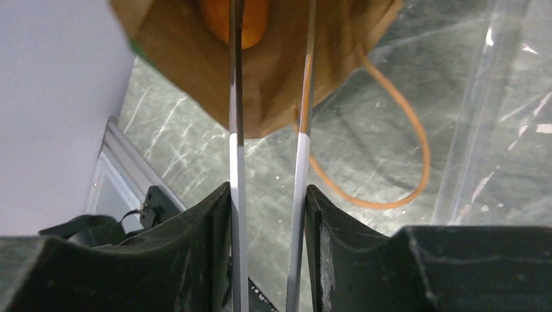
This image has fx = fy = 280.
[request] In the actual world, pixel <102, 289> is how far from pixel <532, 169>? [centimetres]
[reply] 22.7 centimetres
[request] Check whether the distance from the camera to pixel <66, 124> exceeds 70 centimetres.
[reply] Nope
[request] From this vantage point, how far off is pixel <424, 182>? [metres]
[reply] 0.211 metres
